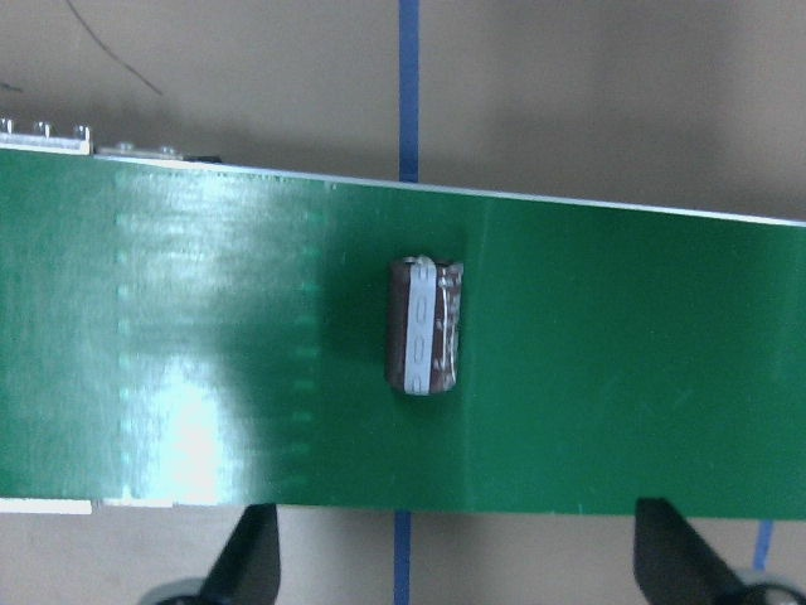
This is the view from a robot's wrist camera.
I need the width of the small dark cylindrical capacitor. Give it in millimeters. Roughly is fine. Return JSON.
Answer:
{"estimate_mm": 28}
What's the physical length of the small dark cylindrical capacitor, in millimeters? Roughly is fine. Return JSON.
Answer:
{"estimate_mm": 55}
